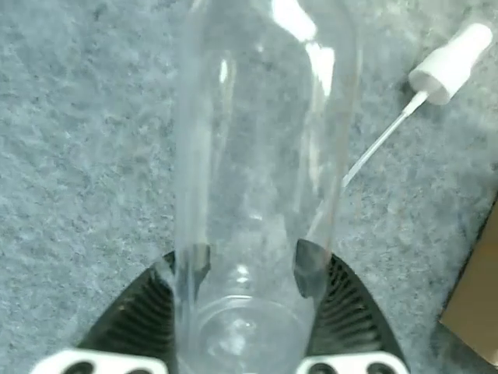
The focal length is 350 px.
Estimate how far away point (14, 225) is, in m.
0.169
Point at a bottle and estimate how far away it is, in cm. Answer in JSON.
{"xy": [268, 74], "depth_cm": 15.9}
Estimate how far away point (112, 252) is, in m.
0.175
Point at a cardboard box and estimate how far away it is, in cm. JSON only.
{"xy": [471, 312], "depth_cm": 17.6}
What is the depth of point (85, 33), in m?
0.165
